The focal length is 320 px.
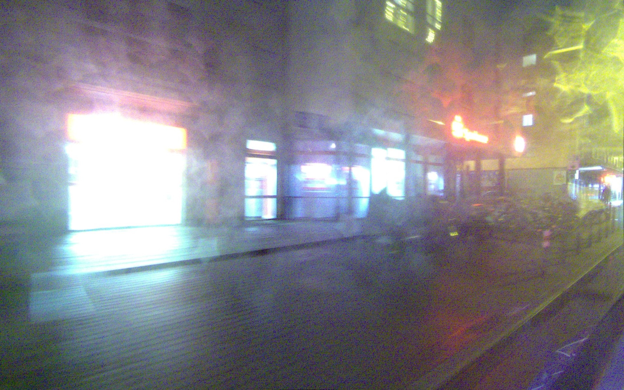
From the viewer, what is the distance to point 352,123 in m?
9.79

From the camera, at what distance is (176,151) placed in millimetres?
10064

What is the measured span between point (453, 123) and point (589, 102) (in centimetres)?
2585

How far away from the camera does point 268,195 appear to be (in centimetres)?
1204

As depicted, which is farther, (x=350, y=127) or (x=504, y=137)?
(x=504, y=137)

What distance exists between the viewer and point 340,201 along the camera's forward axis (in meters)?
12.0

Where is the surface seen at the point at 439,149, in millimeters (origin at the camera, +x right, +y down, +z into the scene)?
(6692, -2052, 16399)

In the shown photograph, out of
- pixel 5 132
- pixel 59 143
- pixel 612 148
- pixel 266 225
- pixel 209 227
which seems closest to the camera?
pixel 5 132

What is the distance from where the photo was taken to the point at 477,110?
50.4 ft

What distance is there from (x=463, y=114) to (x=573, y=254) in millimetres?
8328

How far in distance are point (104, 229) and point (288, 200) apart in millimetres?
6094

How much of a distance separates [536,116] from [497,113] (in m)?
18.3

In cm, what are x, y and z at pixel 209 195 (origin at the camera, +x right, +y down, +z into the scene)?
(-311, 14, 1020)

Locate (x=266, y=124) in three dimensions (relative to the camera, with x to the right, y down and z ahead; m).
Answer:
(-1.50, -2.35, 11.87)

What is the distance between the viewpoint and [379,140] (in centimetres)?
1335

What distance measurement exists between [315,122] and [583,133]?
31.6 m

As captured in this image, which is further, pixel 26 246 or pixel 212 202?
pixel 212 202

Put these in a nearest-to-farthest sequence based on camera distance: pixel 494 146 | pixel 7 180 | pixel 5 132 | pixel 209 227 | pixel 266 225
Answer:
pixel 7 180, pixel 5 132, pixel 209 227, pixel 266 225, pixel 494 146

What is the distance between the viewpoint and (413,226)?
7.15 meters

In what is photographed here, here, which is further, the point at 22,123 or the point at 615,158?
the point at 615,158

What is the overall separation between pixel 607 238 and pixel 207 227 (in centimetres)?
1219

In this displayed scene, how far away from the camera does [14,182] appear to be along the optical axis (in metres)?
4.46

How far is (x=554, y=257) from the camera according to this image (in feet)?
23.5
